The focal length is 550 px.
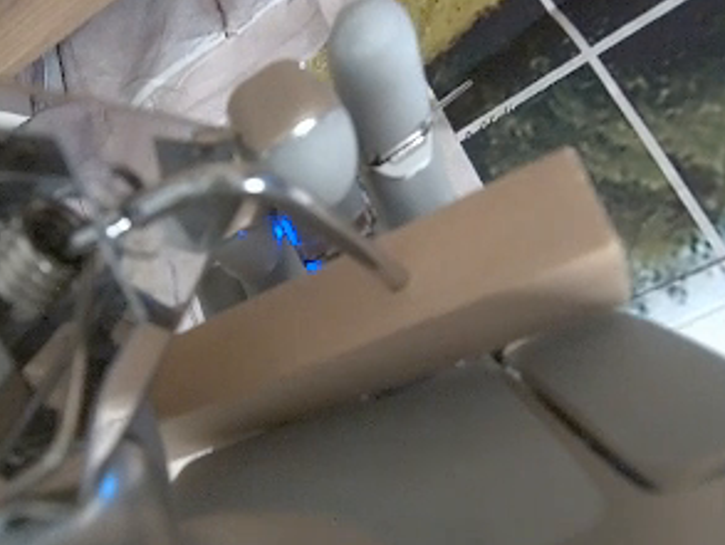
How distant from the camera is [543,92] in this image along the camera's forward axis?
12.44 inches

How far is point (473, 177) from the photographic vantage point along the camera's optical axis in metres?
0.32

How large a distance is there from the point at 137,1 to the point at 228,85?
135mm

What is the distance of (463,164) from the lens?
32.8 centimetres

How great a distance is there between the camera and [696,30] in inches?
11.67

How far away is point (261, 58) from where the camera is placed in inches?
16.39

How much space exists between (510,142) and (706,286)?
109 millimetres

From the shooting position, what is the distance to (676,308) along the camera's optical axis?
11.35 inches

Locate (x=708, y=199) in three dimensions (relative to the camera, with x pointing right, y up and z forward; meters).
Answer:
(0.156, 0.031, 0.287)

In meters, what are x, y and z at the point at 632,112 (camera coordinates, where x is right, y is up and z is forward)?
(0.130, 0.073, 0.300)

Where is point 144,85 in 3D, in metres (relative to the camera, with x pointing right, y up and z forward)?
(-0.189, 0.149, 0.448)

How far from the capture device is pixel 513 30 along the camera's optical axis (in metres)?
0.33

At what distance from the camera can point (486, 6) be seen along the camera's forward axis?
0.34m

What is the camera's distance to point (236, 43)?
42.5cm
